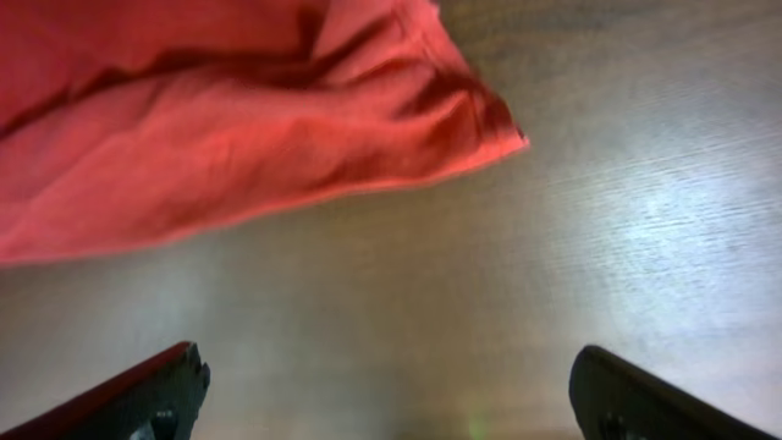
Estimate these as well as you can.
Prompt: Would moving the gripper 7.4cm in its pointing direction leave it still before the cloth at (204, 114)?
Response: yes

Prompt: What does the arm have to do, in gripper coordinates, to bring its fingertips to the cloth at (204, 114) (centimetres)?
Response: 9.2 to the left / 3.7 up / 12.9 forward

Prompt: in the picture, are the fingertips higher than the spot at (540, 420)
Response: yes

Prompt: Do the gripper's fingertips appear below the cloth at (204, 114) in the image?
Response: yes

